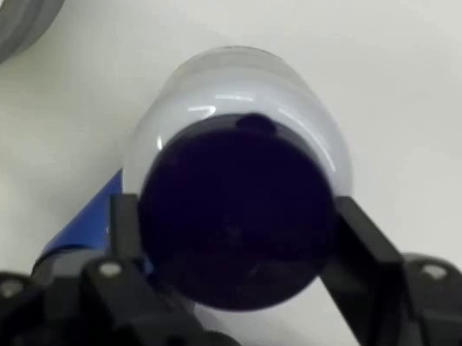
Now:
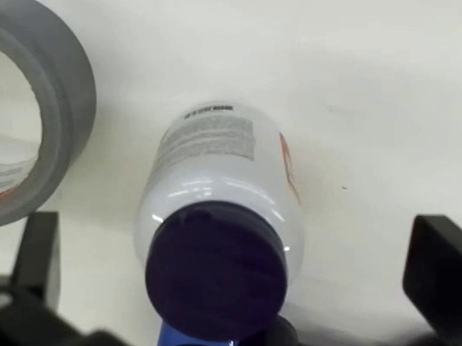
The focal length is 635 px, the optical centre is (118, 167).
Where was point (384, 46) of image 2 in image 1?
[367, 65]
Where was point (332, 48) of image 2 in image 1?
[319, 47]
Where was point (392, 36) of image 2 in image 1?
[378, 58]
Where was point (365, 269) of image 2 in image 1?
hidden
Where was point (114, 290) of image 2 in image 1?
out of view
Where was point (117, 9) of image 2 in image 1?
out of view
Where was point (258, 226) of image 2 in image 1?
moved
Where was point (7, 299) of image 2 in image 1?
on the gripper
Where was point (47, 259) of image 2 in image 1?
on the gripper
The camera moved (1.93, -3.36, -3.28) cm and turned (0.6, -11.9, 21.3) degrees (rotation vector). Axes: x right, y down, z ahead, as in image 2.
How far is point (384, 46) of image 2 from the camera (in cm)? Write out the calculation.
In image 1: (367, 65)
Lens distortion: small
Without the rotation = (367, 65) rotated by (-0.6, 11.9, -21.3) degrees = (470, -56)
Shift in y = -56 − 46 = -102 px
Pixels from centre = -56 − 167 = -223 px
Depth = (focal length × move down − pixels from centre × move ahead) / shift = (635 × (-3.36) − (-223) × (-3.28)) / (-102) = (-2133.6 − 731.44) / (-102) = -2865.04 / (-102) = 28.1 cm
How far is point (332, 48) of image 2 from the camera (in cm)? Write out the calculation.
In image 1: (319, 47)
Lens distortion: small
Without the rotation = (319, 47) rotated by (-0.6, 11.9, -21.3) degrees = (409, -52)
Shift in y = -52 − 48 = -100 px
Pixels from centre = -52 − 167 = -219 px
Depth = (focal length × move down − pixels from centre × move ahead) / shift = (635 × (-3.36) − (-219) × (-3.28)) / (-100) = (-2133.6 − 718.32) / (-100) = -2851.92 / (-100) = 28.5 cm
